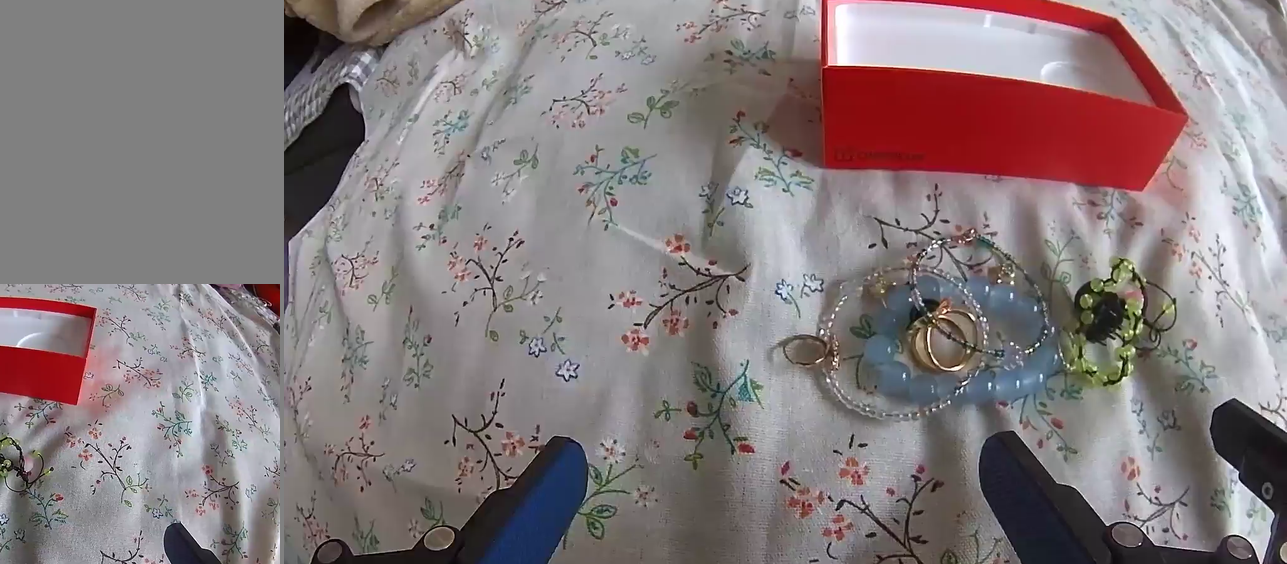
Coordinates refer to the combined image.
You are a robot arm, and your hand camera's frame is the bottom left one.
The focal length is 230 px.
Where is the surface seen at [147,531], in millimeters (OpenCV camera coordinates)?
(9, 81, 165)

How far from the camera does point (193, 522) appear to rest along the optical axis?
184 mm

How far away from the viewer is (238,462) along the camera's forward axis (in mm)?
234

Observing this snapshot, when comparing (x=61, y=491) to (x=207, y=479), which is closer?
(x=61, y=491)

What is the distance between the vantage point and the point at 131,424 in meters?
0.21

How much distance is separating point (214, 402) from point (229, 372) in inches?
3.30

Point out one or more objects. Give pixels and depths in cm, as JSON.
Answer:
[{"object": "floral bedspread", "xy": [152, 468], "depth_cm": 20.0}]

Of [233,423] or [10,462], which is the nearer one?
[10,462]

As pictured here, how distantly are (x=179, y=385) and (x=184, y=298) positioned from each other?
0.767 feet

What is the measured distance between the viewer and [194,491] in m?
0.20

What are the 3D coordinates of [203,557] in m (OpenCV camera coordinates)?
(0.028, 0.049, 0.077)

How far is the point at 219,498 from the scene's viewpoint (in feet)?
0.68

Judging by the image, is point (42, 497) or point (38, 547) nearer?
point (38, 547)

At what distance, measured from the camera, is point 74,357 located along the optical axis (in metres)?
0.17

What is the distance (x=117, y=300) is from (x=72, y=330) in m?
0.16

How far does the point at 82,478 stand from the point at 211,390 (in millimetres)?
201

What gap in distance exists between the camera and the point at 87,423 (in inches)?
7.73

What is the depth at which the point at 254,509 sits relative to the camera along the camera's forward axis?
0.685 ft
